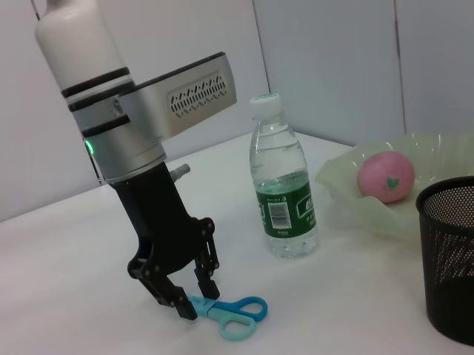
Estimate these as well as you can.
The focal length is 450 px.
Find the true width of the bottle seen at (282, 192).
5.8 cm
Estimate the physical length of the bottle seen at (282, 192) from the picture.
17.9 cm
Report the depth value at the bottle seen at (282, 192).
46.2 cm
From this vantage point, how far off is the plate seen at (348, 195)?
54.3 cm
